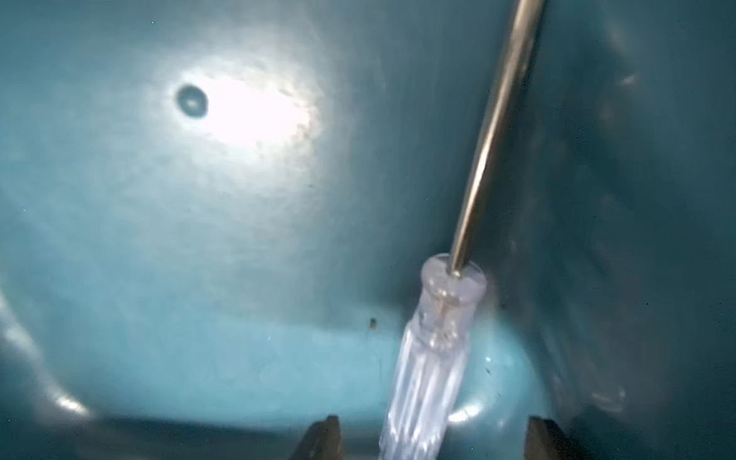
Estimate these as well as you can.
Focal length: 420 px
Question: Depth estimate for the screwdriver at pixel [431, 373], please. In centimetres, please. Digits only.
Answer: 10.9

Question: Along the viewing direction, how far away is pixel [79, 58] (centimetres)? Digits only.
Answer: 9.2

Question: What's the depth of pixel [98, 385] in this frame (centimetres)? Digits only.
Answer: 13.6

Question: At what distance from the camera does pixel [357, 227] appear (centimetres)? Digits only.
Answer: 10.4

